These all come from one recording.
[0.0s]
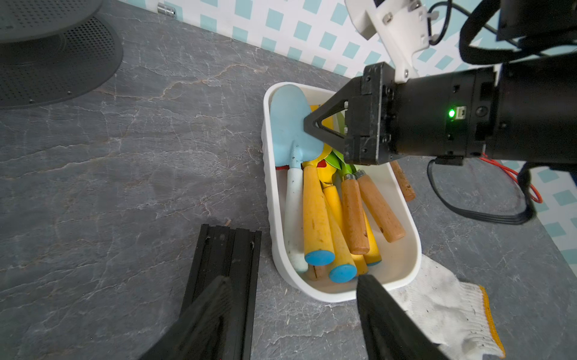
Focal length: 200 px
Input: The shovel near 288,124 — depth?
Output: Depth: 237 millimeters.
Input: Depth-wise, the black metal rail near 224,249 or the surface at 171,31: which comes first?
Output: The black metal rail near 224,249 is the nearer one.
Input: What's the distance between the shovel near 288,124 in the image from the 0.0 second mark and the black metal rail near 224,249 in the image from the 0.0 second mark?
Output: 143 millimeters or so.
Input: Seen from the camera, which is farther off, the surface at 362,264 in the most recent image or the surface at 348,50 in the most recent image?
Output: My answer is the surface at 348,50 in the most recent image.
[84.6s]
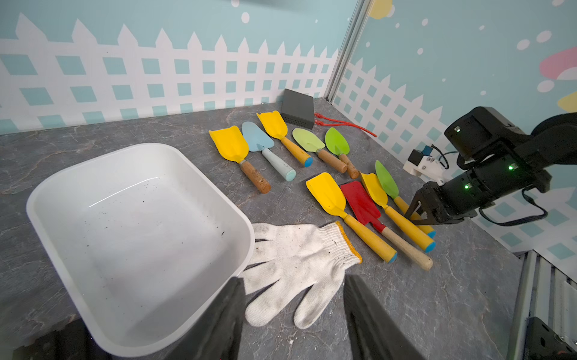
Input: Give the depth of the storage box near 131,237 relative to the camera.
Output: It's roughly 277 millimeters from the lens.
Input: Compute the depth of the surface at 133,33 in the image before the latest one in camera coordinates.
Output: Around 298 millimeters.
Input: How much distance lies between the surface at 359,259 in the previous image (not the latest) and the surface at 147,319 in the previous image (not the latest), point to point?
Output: My estimate is 203 millimeters.
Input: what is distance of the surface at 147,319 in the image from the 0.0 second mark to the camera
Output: About 163 millimeters.
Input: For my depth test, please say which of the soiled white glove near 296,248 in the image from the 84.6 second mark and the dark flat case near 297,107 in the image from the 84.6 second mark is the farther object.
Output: The dark flat case.
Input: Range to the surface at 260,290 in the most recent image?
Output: About 276 millimeters from the camera.
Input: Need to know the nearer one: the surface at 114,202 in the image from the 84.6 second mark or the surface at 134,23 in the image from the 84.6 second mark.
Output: Pretty sure it's the surface at 114,202 in the image from the 84.6 second mark.
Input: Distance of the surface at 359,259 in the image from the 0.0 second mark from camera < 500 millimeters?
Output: Yes.
